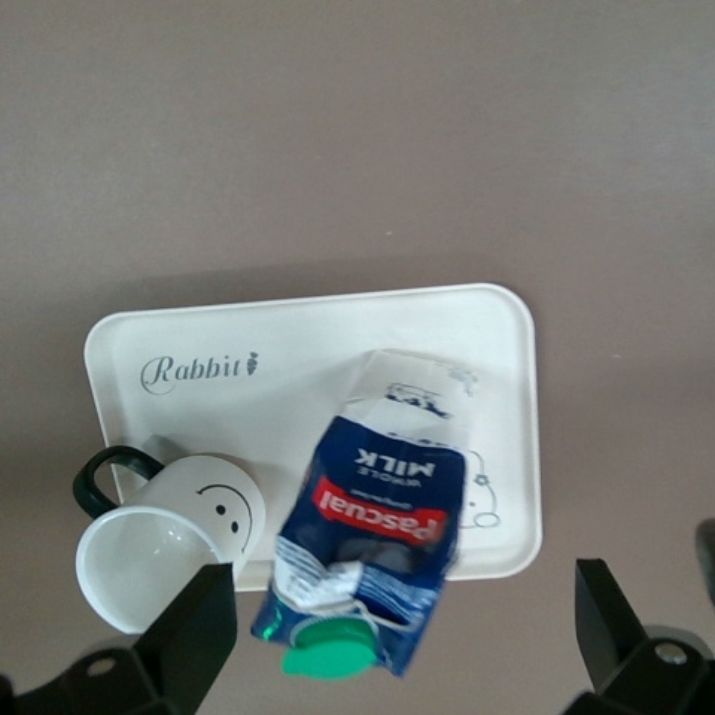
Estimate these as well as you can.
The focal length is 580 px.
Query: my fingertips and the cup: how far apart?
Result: My estimate: 233 millimetres.
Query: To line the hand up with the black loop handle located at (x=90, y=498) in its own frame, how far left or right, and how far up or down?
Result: The gripper should go 203 millimetres left and 46 millimetres down.
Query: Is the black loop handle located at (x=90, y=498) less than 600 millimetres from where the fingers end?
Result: Yes.
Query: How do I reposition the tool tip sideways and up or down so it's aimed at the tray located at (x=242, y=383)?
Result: You'd go 128 millimetres left and 15 millimetres up.
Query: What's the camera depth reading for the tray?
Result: About 405 millimetres from the camera.
